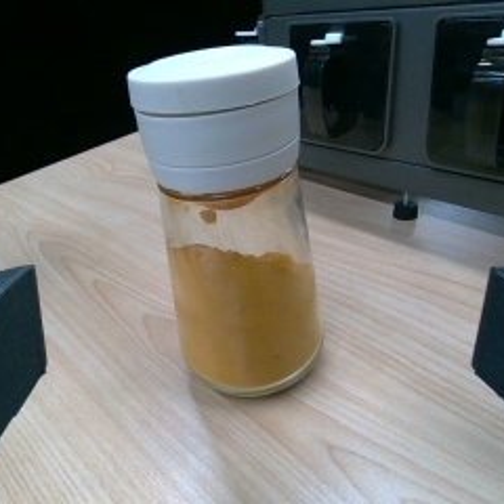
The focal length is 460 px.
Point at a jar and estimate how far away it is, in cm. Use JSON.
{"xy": [213, 95], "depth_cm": 13.0}
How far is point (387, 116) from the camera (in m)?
0.273
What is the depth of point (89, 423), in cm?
19.4
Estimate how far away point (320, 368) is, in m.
0.202
